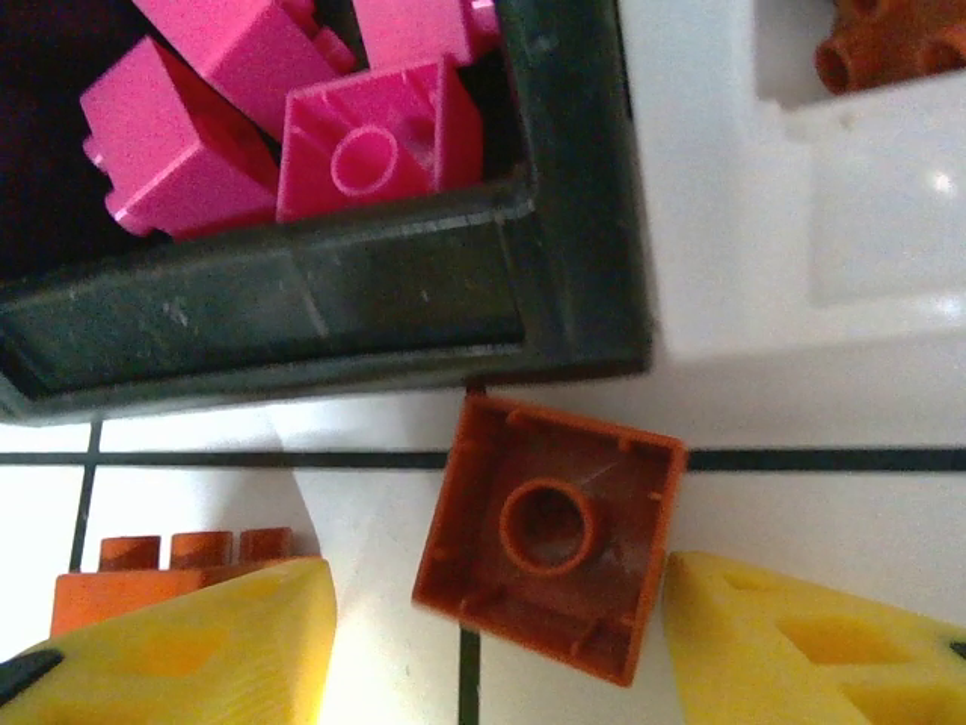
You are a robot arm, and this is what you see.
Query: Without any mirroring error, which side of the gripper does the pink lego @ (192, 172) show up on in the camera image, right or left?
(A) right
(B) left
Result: (B)
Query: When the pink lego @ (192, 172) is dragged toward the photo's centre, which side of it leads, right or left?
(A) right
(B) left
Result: (A)
